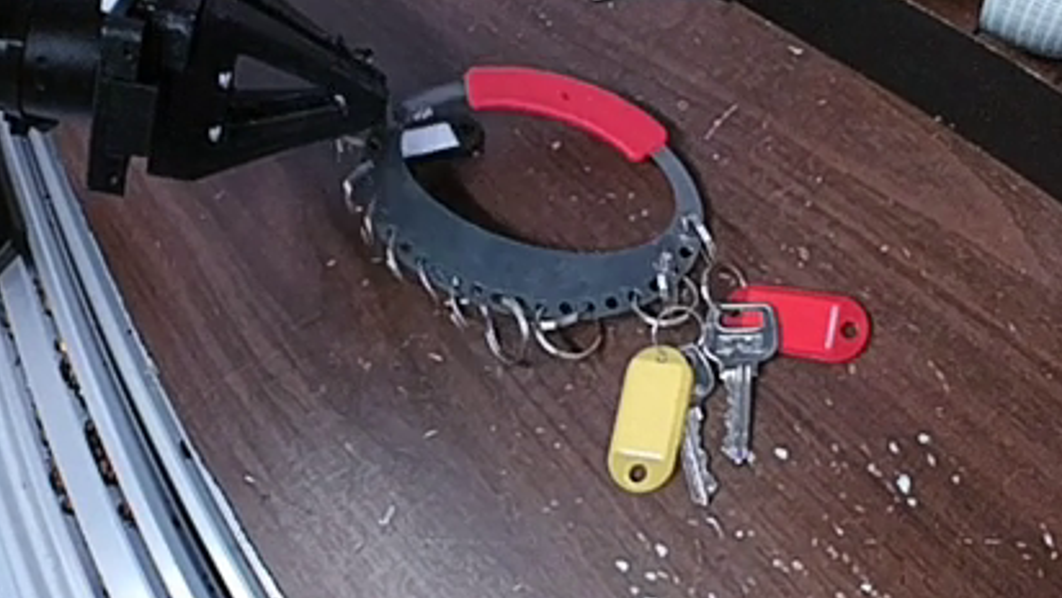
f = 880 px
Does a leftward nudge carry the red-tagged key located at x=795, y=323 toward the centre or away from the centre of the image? Toward the centre.
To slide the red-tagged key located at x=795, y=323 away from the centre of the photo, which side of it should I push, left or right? Left.
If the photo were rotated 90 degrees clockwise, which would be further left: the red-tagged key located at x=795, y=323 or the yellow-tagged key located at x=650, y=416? The yellow-tagged key.
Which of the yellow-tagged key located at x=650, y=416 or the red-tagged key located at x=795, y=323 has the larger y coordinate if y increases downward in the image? The yellow-tagged key.
